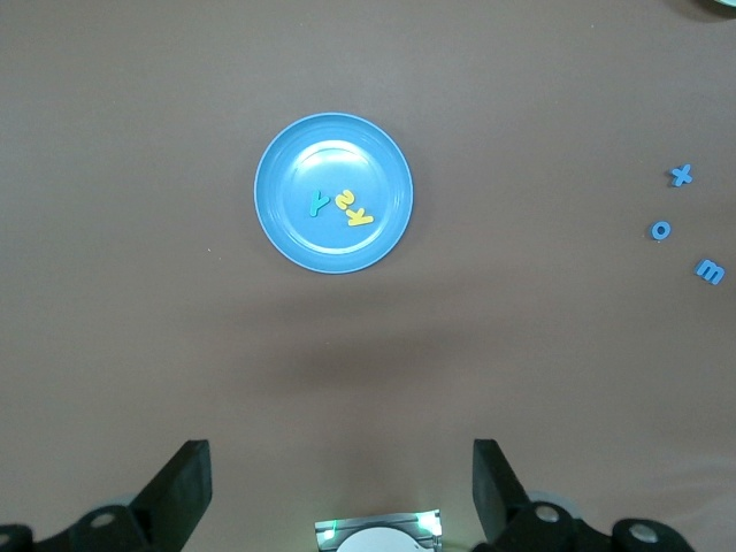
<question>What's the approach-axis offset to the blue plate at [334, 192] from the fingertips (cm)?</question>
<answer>42.0</answer>
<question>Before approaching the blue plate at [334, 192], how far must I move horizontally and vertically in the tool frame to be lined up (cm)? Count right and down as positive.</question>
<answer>-3.8, -13.9</answer>
